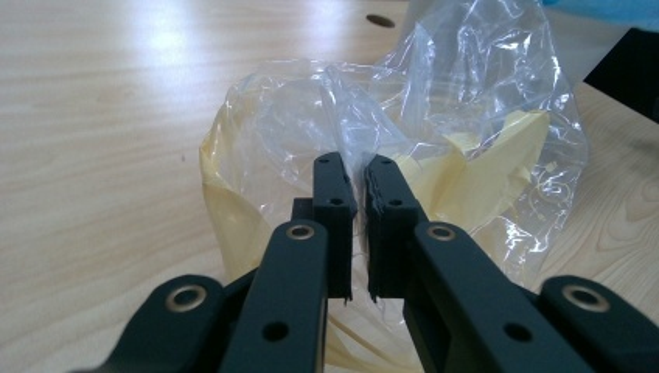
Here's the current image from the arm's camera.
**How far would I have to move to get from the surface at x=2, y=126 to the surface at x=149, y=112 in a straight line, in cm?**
I get 9.0 centimetres.

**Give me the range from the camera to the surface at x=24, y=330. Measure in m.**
Roughly 0.151 metres from the viewpoint.

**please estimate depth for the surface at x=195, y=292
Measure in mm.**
It's about 61 millimetres away.

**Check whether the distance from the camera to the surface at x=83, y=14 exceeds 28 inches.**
no

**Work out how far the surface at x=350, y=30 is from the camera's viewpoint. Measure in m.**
Its depth is about 0.475 metres.

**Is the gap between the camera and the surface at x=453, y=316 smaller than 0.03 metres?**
no

